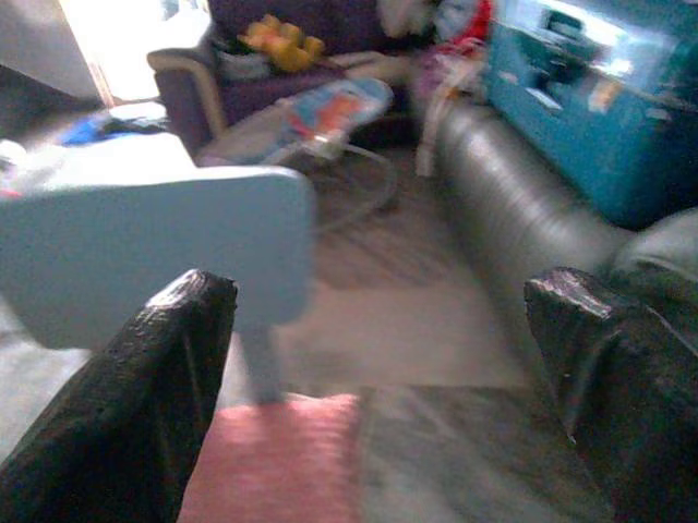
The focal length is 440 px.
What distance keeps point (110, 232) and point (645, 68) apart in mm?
634

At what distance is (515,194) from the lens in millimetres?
793

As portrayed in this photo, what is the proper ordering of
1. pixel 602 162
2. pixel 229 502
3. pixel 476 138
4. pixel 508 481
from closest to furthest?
pixel 229 502 → pixel 602 162 → pixel 508 481 → pixel 476 138

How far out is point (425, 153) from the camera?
1220 millimetres

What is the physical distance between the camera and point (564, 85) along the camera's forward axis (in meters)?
0.703

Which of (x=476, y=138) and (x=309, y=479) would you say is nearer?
(x=309, y=479)

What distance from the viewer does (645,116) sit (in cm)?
53.4

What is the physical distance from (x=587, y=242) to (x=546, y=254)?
73 mm

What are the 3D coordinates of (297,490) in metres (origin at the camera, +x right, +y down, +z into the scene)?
(-0.056, 0.240, 0.458)

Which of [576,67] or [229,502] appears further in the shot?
[576,67]

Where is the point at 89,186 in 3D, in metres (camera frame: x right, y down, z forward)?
(-0.261, -0.071, 0.442)

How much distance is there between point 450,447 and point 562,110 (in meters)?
0.639

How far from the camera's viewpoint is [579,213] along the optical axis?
25.82 inches

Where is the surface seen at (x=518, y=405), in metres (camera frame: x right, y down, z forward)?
(0.341, 0.303, 0.913)

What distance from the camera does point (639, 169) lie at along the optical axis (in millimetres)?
555

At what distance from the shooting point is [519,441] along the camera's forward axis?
86.6 cm

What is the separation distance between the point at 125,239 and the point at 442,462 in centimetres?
69.4

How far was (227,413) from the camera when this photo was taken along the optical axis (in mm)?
544

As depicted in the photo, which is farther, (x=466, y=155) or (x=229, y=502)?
(x=466, y=155)

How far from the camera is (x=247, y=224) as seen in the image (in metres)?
0.462

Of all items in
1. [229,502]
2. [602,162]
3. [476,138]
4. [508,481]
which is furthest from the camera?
[476,138]

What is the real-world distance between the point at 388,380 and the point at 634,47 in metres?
0.732

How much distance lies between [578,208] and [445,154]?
49.1cm
